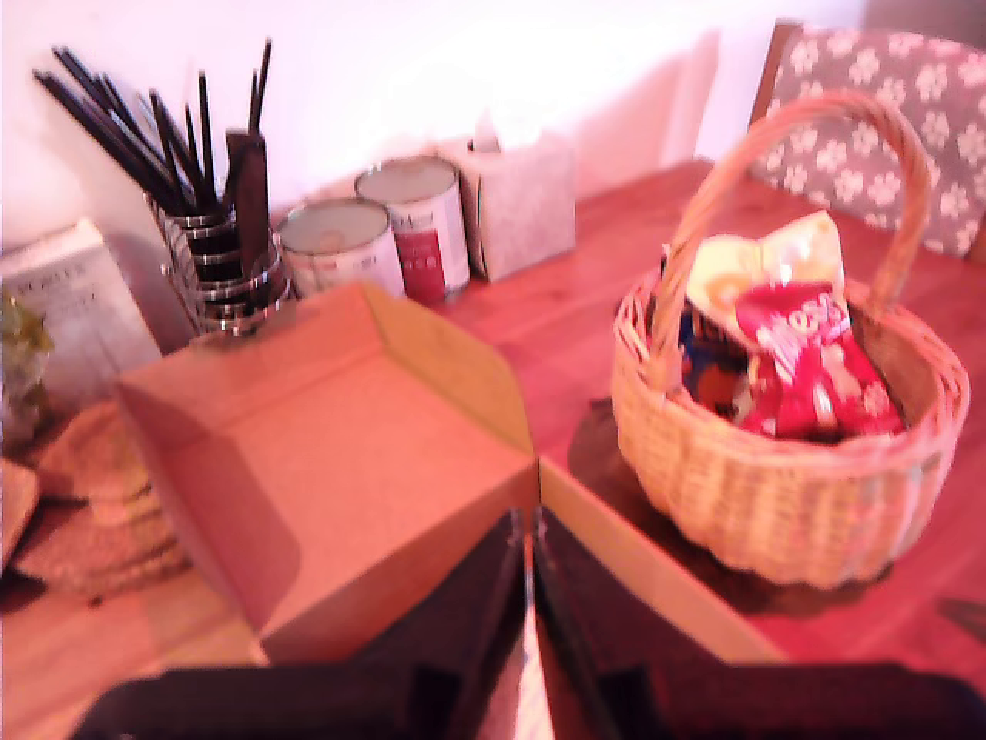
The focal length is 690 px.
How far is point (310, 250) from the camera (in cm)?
57.6
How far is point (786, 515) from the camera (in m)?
0.377
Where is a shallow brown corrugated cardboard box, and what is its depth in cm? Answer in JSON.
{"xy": [336, 454], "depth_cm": 47.2}
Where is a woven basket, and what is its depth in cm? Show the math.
Pixel: (792, 512)
Opposite edges: (741, 141), (827, 588)
Size in the image = sqrt((827 - 741)^2 + (588 - 141)^2) = 455 px
Real size: about 25.4 cm
Distance = focal length * real size / size in the image = 690 * 25.4 / 455 = 38.5 cm
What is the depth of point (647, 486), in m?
0.445
